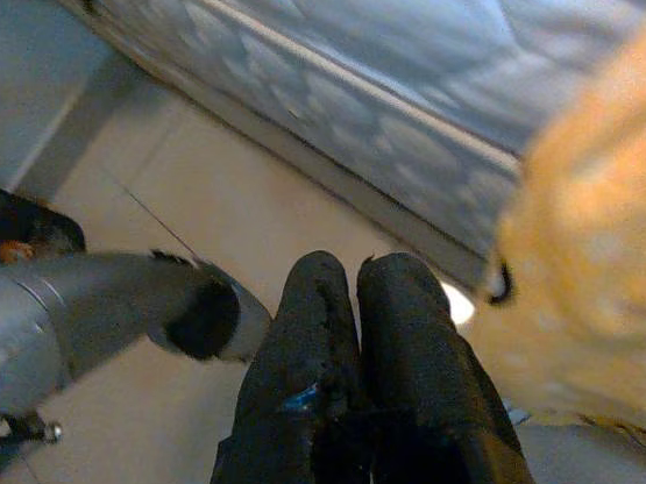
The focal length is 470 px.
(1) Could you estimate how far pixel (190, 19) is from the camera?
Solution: 16.6 in
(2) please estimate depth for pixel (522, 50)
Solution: 7.5 in
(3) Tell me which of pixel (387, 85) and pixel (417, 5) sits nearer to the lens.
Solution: Pixel (417, 5)
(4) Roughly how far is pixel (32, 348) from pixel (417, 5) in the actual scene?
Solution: 11.1 in
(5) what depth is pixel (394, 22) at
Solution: 8.8 in
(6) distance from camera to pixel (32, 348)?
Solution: 11.1 in
